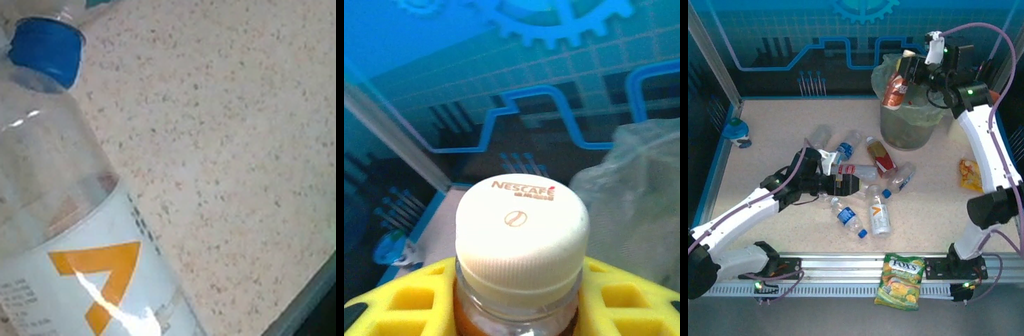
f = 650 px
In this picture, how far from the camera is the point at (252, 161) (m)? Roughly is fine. The camera is 0.41 m from the point at (252, 161).
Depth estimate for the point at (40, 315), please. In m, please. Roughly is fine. I'd say 0.24 m.
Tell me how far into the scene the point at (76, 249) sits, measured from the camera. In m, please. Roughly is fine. 0.23 m.
